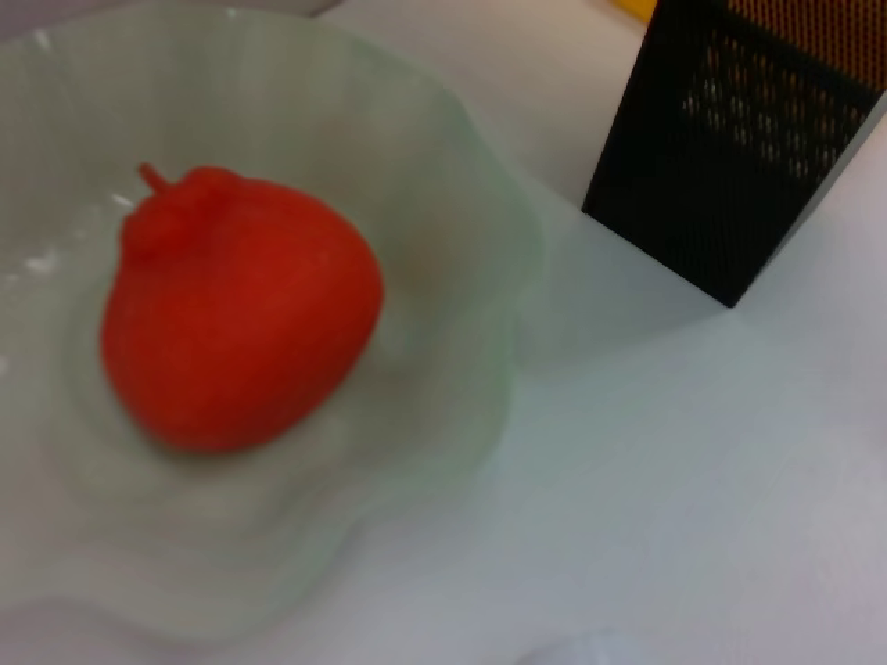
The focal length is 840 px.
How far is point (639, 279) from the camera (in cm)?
33.5
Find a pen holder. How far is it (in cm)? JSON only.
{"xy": [749, 139], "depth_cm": 27.4}
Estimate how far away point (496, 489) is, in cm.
28.4
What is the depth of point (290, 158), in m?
0.329
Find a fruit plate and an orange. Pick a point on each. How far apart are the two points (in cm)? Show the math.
Fruit plate: pixel (485, 265), depth ≈ 28.4 cm
Orange: pixel (237, 326), depth ≈ 23.6 cm
Offset in the image plane ≈ 7.5 cm
Depth offset = 28.4 − 23.6 = 4.8 cm
Total distance = √(offset in the image plane² + depth offset²) = √(7.5² + 4.8²) = 8.9 cm
